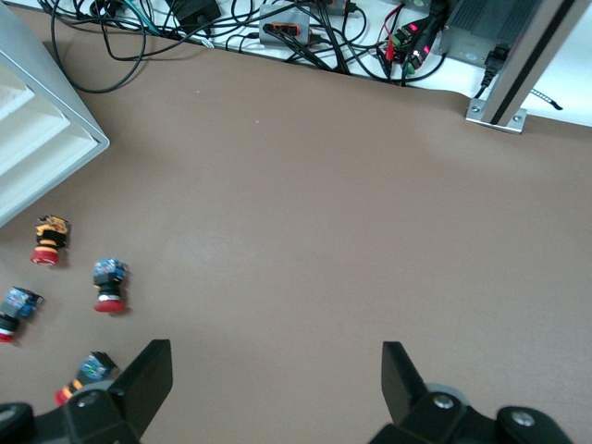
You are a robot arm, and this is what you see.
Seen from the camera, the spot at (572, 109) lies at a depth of 52.8 cm.
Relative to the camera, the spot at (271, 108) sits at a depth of 60.9 cm.
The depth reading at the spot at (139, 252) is 56.4 cm.
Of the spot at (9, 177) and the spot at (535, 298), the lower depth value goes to the spot at (535, 298).
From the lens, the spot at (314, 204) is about 54.2 cm away.
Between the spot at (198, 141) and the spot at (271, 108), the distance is 13.7 cm.
